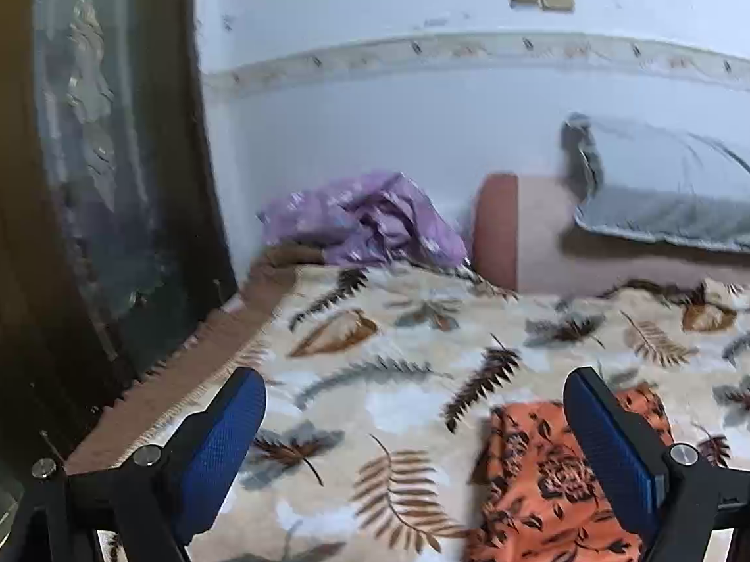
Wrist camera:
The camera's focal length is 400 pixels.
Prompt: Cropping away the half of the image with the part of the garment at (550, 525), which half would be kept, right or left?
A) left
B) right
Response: A) left

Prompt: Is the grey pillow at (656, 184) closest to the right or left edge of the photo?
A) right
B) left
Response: A) right

